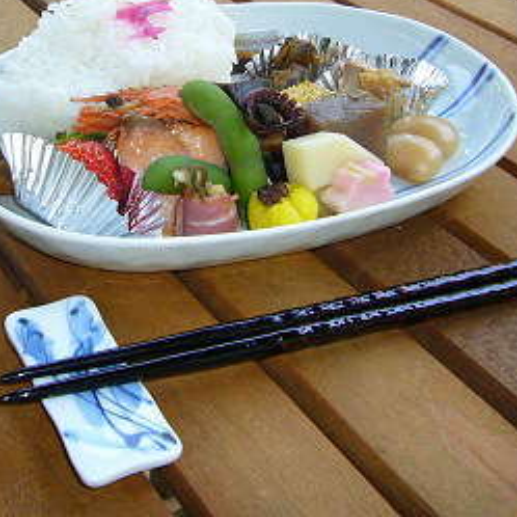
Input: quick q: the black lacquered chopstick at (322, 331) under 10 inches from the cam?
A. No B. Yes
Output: A. No
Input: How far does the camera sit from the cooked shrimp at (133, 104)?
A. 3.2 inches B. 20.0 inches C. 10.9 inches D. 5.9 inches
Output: B. 20.0 inches
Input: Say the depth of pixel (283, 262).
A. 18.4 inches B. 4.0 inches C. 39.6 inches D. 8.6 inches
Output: A. 18.4 inches
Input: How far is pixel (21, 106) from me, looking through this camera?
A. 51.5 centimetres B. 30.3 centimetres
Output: A. 51.5 centimetres
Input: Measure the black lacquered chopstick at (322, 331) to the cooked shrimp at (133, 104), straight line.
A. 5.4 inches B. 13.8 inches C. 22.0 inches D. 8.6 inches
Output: A. 5.4 inches
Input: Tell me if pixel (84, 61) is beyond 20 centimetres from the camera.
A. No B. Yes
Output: B. Yes
